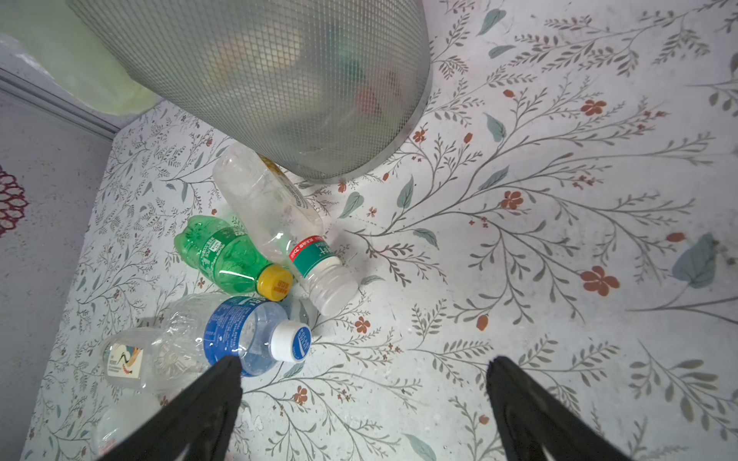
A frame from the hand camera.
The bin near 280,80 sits 16.7 cm from the camera.
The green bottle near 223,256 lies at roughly 25.6 cm from the camera.
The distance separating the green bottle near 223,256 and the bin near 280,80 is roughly 17.0 cm.
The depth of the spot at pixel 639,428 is 14.9 cm.
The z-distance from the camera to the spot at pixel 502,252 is 20.4 cm.
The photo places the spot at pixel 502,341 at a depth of 18.8 cm.
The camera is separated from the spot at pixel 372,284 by 24.4 cm.
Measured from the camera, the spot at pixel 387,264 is 24.3 cm away.
